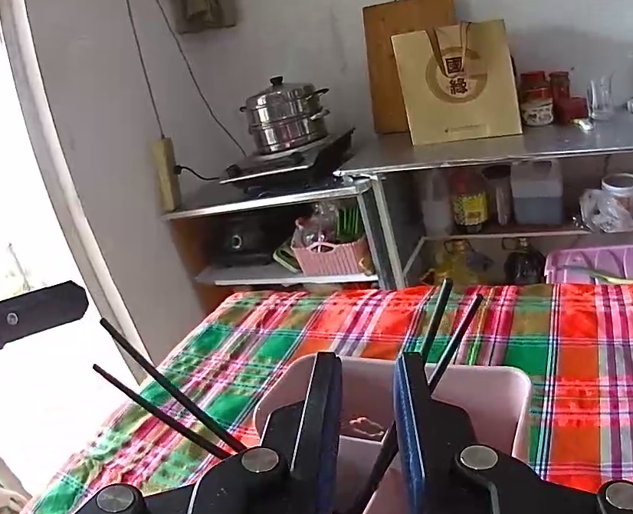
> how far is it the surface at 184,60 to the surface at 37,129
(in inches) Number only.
23.8
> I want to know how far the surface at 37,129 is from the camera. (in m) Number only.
1.194
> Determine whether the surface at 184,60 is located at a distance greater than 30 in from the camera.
yep
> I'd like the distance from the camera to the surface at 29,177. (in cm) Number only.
125.4
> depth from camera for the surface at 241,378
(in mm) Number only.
536
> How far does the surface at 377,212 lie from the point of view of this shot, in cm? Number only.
124.1
